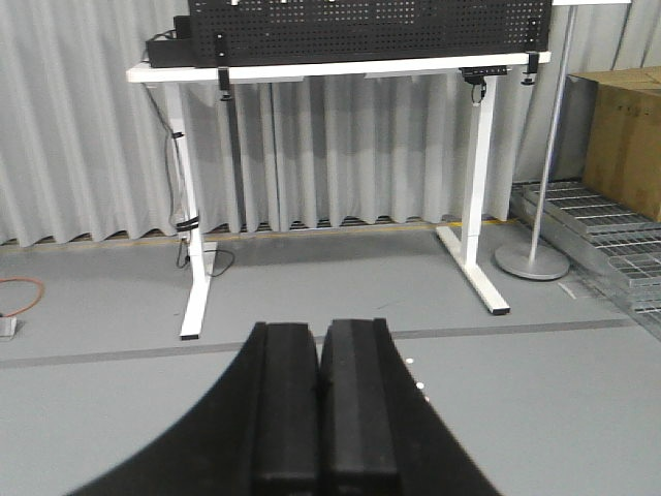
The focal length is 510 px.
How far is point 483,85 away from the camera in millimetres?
1663

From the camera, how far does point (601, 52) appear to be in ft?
7.51

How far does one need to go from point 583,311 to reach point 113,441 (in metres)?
1.50

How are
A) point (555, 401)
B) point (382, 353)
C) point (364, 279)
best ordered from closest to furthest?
point (382, 353)
point (555, 401)
point (364, 279)

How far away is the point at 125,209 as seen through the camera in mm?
2247

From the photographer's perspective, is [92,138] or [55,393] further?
[92,138]

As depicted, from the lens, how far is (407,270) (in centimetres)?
203.1

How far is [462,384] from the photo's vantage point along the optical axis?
1.44m

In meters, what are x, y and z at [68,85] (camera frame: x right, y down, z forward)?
(-0.995, -0.558, 2.051)

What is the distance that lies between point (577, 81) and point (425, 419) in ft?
8.54

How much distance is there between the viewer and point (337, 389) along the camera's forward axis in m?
0.10

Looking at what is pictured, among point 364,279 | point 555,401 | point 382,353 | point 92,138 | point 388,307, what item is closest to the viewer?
point 382,353

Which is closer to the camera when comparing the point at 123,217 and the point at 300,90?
the point at 300,90

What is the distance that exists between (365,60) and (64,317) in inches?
52.23

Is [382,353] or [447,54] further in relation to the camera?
[447,54]

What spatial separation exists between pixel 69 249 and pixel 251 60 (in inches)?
54.49

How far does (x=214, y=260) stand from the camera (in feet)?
7.00

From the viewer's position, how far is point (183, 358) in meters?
1.57

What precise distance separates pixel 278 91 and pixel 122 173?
0.75 meters

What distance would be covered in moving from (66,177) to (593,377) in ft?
6.97

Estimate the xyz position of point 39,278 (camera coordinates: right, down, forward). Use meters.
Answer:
(-1.109, 0.213, 2.047)

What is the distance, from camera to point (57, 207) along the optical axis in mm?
2231

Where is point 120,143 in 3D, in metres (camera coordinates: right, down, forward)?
(-0.828, -0.343, 2.147)
